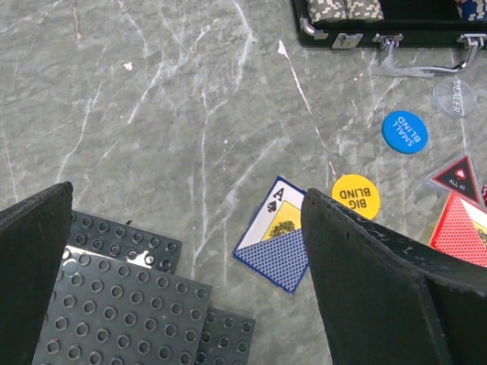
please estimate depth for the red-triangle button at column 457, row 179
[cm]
41.2 cm
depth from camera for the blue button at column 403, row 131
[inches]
17.0 in
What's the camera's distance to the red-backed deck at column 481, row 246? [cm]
37.5 cm
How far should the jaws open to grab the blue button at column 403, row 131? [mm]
51 mm
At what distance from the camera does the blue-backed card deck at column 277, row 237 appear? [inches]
14.2 in
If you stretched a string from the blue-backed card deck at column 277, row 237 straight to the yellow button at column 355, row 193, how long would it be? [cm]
10.1 cm
